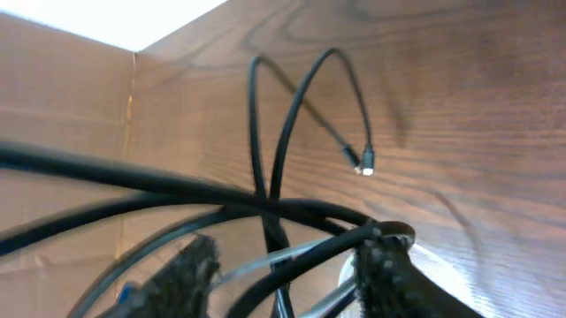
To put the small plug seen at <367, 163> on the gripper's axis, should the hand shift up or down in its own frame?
Down
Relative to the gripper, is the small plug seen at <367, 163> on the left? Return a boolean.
False
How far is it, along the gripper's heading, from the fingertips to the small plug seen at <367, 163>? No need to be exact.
22 centimetres
